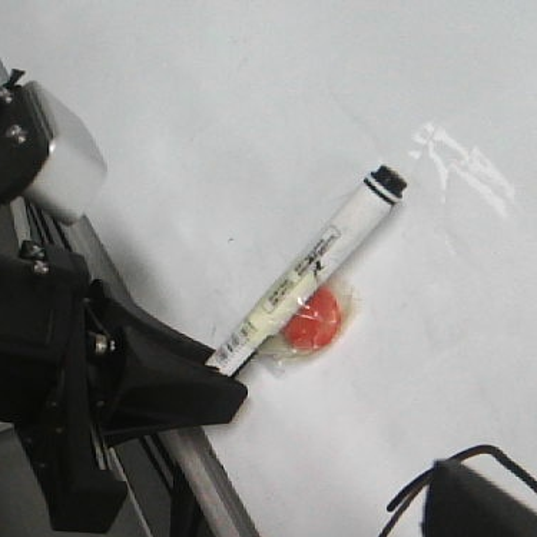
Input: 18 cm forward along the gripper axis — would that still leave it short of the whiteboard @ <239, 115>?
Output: Yes.
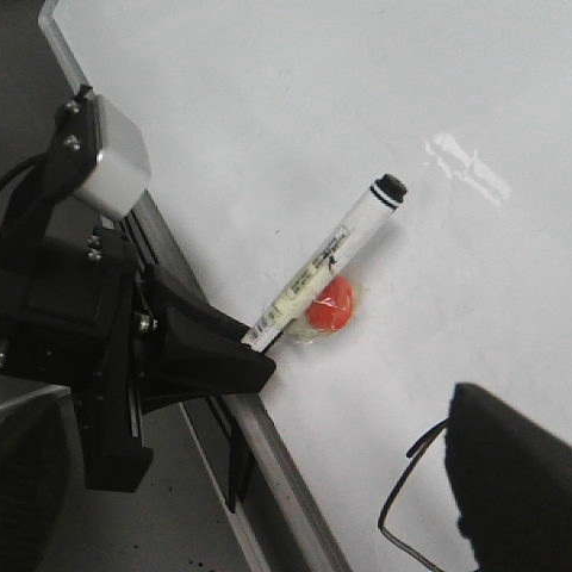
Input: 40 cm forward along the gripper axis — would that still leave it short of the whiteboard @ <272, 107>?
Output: No.
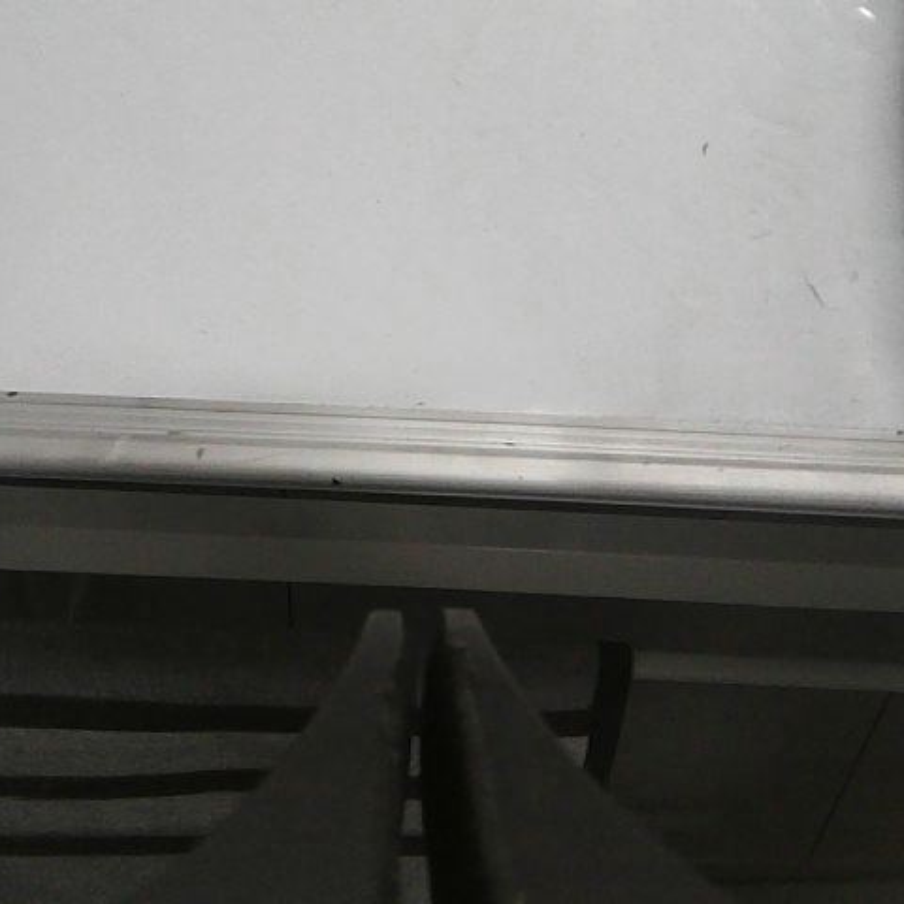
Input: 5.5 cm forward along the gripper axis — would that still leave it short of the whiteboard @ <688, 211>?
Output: Yes.
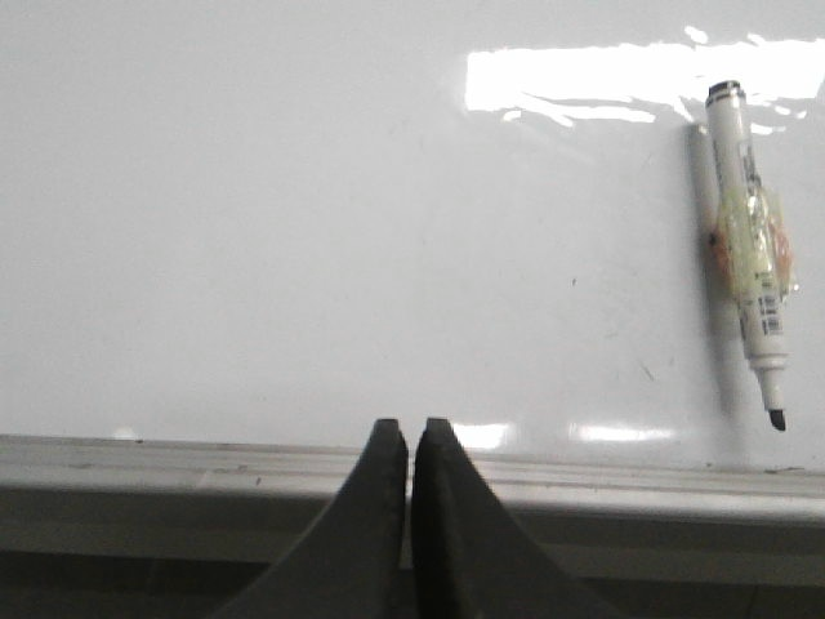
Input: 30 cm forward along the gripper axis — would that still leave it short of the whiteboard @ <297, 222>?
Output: No.
